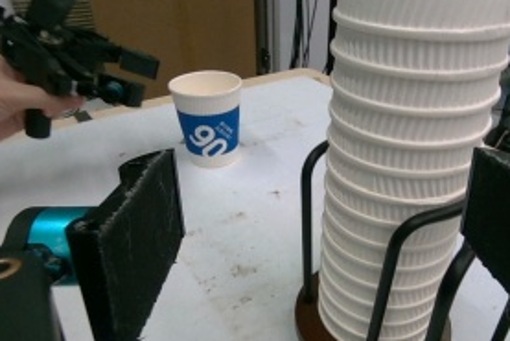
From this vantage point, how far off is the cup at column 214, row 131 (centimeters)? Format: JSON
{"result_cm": 43.5}
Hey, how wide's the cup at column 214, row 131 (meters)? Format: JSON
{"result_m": 0.063}
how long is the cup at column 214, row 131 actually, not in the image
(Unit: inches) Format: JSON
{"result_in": 4.4}
